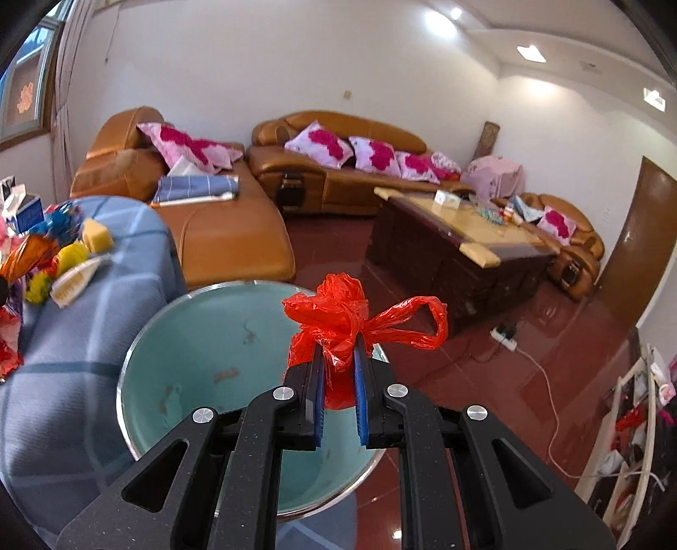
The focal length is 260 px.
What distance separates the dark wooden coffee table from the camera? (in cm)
100.8 cm
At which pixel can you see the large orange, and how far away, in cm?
I can't tell, because I don't see any large orange.
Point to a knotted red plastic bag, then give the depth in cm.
(342, 313), 11.6 cm
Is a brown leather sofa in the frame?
Yes
